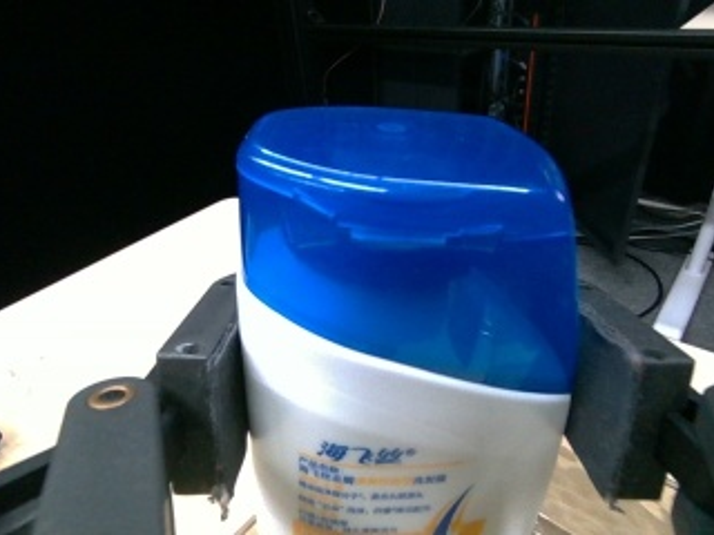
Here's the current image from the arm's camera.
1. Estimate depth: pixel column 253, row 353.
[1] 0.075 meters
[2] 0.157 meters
[1] 0.075 meters
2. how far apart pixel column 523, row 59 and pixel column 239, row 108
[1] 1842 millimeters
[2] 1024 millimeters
[2] 1024 millimeters
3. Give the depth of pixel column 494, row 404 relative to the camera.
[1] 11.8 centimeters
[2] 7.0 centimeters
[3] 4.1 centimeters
[2] 7.0 centimeters
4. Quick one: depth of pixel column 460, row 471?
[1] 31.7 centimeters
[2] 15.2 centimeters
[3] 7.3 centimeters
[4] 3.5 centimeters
[3] 7.3 centimeters
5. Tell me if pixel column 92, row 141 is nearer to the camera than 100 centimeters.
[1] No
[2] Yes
[2] Yes
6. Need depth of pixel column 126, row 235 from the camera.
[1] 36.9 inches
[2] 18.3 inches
[1] 36.9 inches
